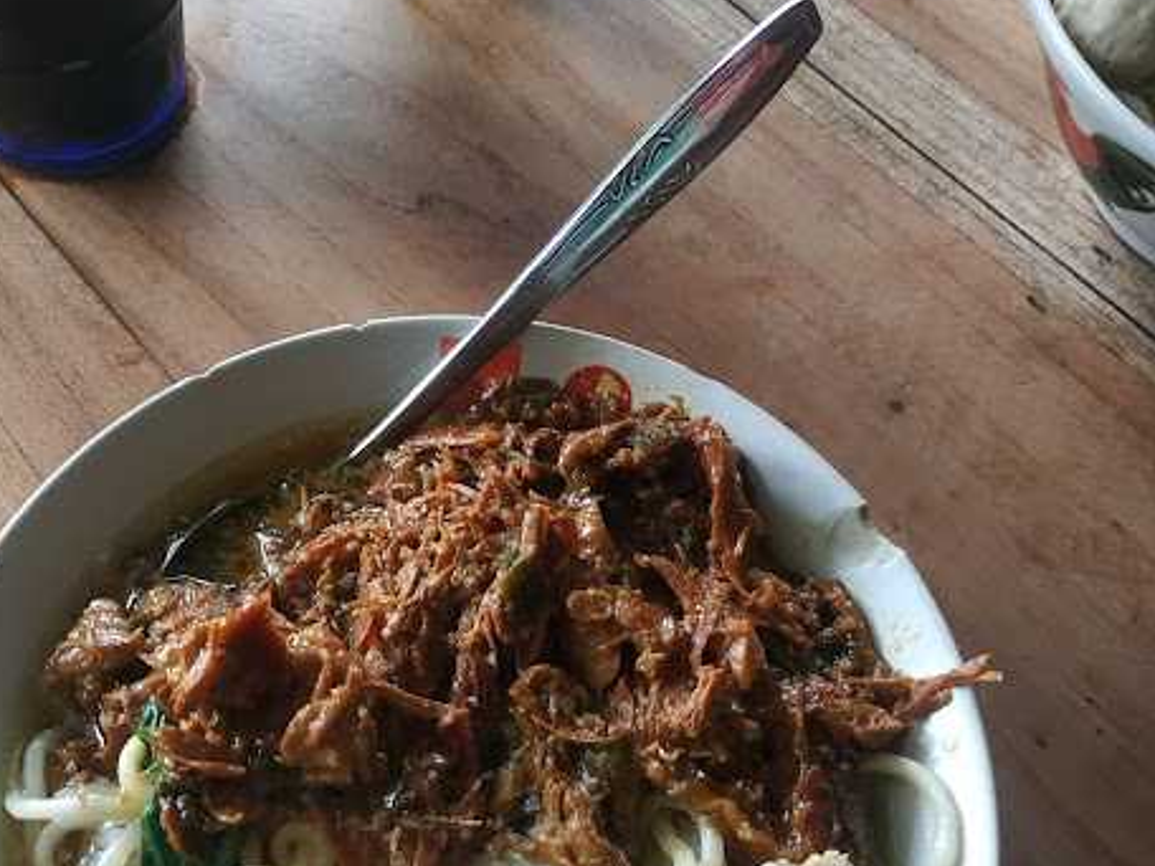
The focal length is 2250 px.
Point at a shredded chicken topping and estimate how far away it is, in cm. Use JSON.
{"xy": [495, 662], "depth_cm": 41.3}
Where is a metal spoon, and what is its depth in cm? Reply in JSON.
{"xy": [593, 224], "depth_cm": 44.0}
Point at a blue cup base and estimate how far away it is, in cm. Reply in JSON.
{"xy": [82, 148], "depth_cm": 53.2}
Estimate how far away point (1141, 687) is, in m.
0.458
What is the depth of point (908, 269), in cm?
52.3
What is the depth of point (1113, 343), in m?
0.511
